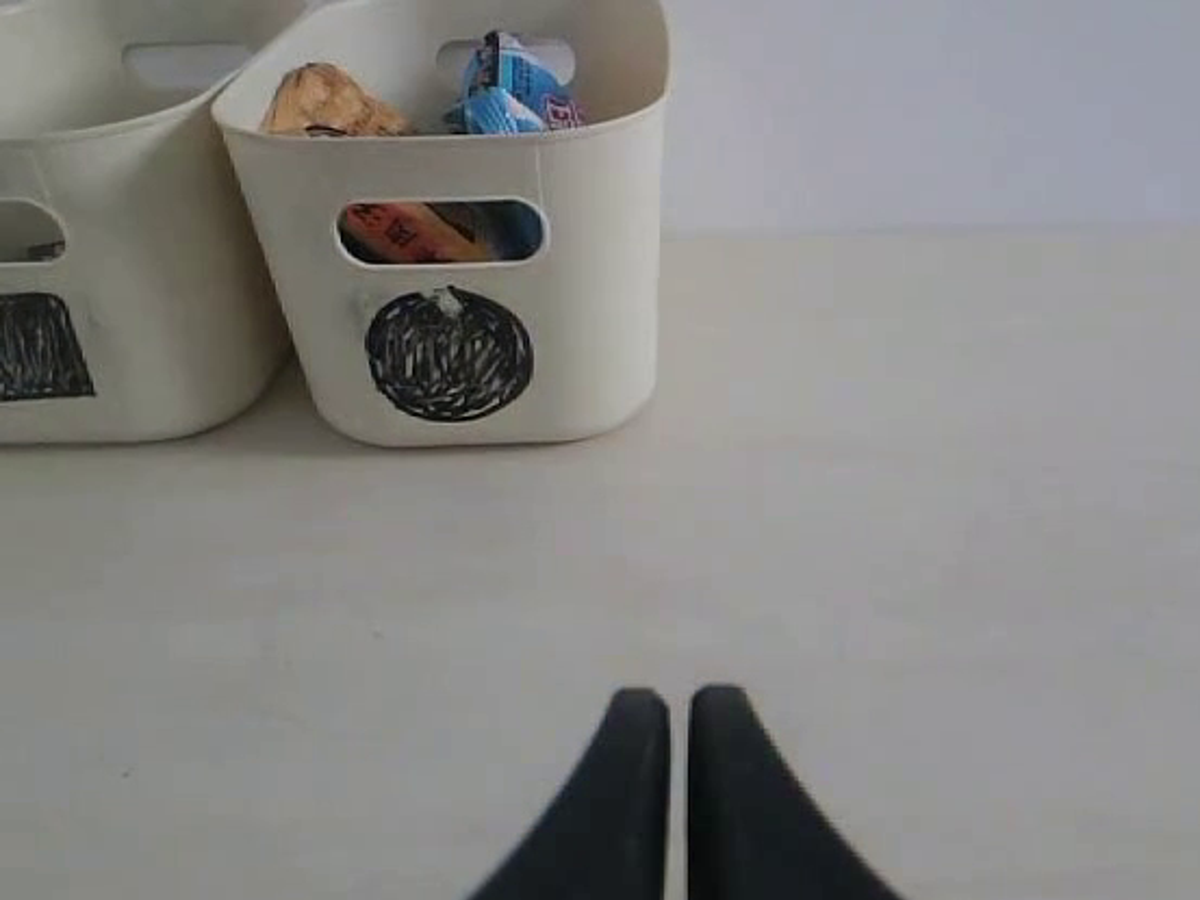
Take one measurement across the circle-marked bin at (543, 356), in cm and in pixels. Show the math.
Actual span ≈ 15.8 cm
Edges: (254, 223), (658, 223)
Span in pixels = 658 - 254 = 404 px
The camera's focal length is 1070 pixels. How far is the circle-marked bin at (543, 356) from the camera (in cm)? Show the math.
Depth = focal length * actual span / span in pixels = 1070 * 15.8 / 404 = 41.8 cm
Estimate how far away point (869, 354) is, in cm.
54.3
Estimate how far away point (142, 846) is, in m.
0.313
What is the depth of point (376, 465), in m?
0.471
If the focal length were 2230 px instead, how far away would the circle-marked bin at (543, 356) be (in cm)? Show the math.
Depth = focal length * actual span / span in pixels = 2230 * 15.8 / 404 = 87.2 cm
